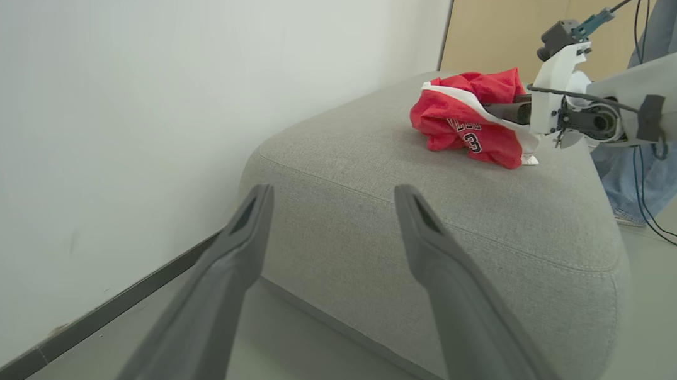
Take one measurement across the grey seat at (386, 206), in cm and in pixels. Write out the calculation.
Physical size ≈ 52.5 cm
Edges: (259, 147), (623, 317)
Size in the image = √((623 − 259)² + (317 − 147)²) = 402 px
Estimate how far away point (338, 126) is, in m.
0.553
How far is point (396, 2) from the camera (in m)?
1.199
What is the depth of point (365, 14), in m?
1.039
